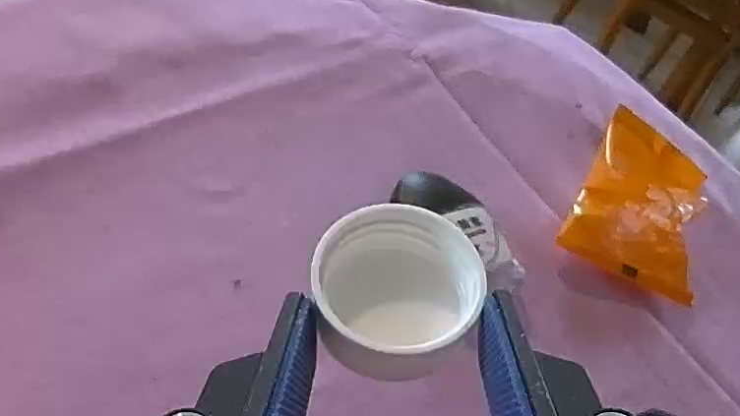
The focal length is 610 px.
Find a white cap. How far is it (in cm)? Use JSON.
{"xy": [399, 287], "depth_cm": 12.6}
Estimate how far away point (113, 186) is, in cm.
17.7
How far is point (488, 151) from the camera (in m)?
0.256
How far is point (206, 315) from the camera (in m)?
0.161
